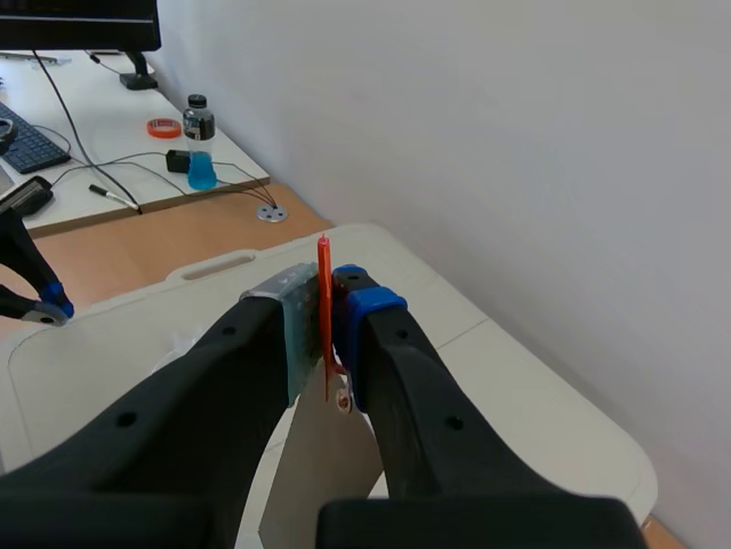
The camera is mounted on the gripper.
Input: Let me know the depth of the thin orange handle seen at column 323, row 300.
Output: 12 cm
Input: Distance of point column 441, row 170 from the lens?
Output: 80 cm
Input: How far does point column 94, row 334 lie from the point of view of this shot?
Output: 50 cm
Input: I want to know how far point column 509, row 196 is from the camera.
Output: 71 cm
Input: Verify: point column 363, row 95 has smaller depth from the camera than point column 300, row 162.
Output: Yes
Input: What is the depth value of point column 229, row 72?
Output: 123 cm
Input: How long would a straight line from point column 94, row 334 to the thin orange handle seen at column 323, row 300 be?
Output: 48 cm
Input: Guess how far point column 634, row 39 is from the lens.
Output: 52 cm
